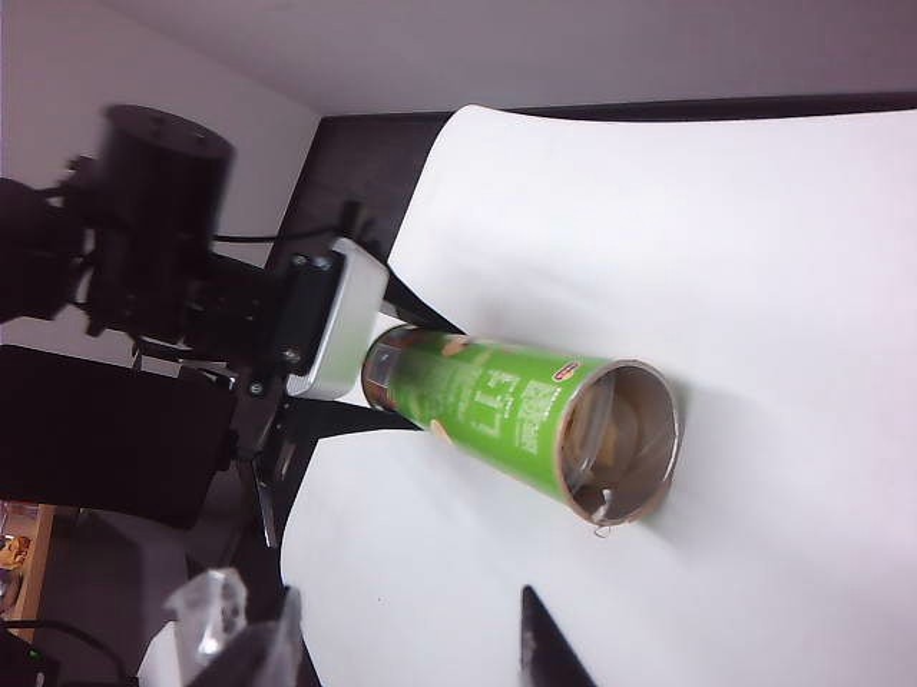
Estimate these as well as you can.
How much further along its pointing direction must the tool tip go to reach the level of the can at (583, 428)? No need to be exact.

15 centimetres

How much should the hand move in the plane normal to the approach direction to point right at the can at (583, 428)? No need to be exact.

Right 6 centimetres, then down 9 centimetres

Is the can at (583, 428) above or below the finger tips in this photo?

Above

